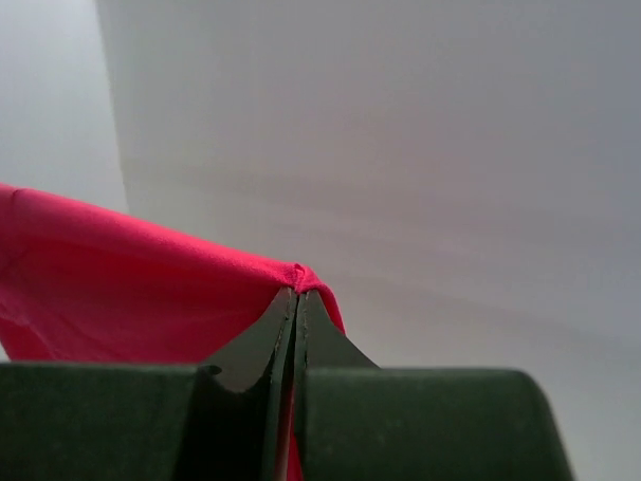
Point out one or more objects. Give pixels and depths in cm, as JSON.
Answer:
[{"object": "shirt", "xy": [116, 283], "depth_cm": 17.2}]

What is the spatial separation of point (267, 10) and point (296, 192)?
0.313m

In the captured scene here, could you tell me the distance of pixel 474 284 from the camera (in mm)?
678

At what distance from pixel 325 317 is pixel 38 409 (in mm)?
80

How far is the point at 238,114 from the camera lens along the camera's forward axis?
0.785m

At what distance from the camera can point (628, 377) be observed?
613 mm

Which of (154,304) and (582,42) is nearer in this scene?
(154,304)

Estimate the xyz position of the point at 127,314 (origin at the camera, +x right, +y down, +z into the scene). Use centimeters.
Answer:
(-8.3, 3.2, 17.6)

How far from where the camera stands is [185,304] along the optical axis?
0.546 feet

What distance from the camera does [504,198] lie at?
2.027ft

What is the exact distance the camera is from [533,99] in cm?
56.2

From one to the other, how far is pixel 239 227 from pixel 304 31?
396 mm

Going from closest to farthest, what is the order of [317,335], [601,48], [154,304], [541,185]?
[317,335] < [154,304] < [601,48] < [541,185]

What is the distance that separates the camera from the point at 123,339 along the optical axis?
18.0cm

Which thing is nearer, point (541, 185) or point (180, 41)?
point (541, 185)

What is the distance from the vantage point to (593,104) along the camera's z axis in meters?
0.533

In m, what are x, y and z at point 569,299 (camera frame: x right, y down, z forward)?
(0.375, 0.089, 0.619)

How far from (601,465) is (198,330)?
792mm
